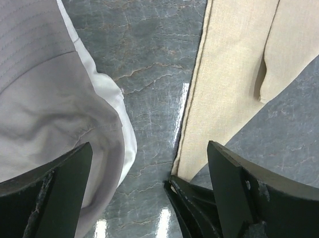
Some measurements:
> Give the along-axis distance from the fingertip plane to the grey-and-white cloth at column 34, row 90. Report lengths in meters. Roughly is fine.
0.06 meters.
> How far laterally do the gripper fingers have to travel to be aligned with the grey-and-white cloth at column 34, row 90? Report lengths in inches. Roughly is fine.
Left by 4 inches.
